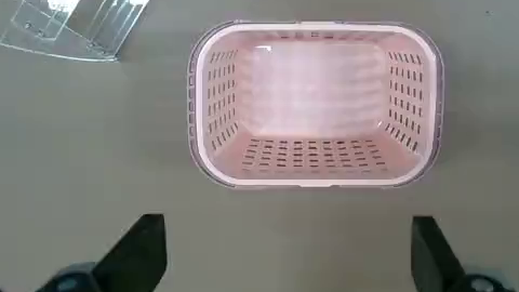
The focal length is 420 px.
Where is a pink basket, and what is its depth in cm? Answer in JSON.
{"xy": [301, 104], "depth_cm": 66.6}
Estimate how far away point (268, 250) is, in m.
0.70
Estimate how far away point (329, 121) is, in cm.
67.0
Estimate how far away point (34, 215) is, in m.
0.68
